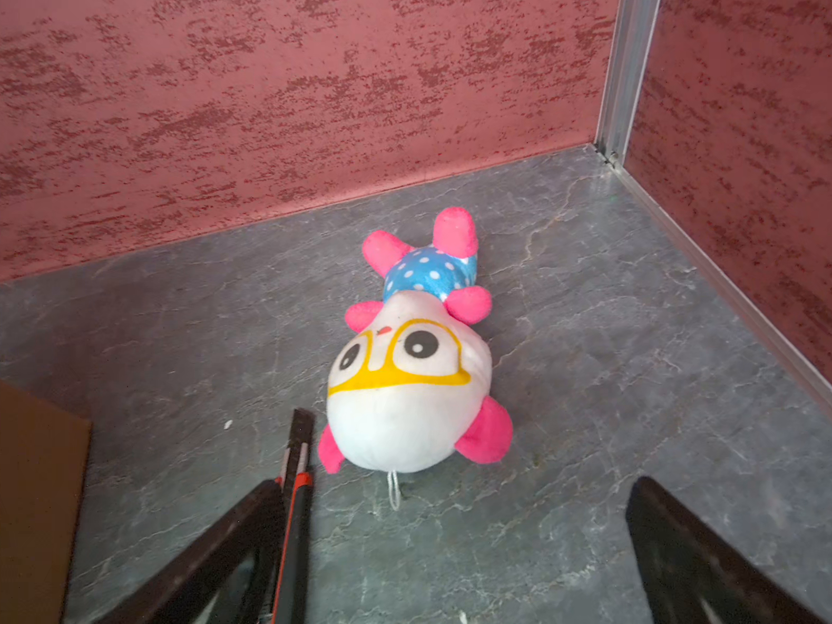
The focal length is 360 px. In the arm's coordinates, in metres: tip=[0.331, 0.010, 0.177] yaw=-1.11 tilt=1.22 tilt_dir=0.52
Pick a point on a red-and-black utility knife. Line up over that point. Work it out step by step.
Red-and-black utility knife: pixel (296, 485)
Where the gripper would land: (490, 584)
Gap right in the image ≈ -0.132 m
Gap up in the image ≈ 0.056 m
Image right, in the arm's axes = (cos(yaw), sin(yaw)) = (cos(-1.11), sin(-1.11)) = (0.445, -0.896)
Image up, in the arm's axes = (-sin(yaw), cos(yaw)) = (0.896, 0.445)
Move = gap right × image right + gap up × image up = -0.132 × (0.445, -0.896) + 0.056 × (0.896, 0.445) = (-0.009, 0.143) m
New position = tip + move = (0.331, 0.010) + (-0.009, 0.143) = (0.322, 0.153) m
Distance to move = √((-0.009)² + 0.143²) = 0.143 m
Lined up before moving (within 0.02 m)? 0.143 ≥ 0.02, so no
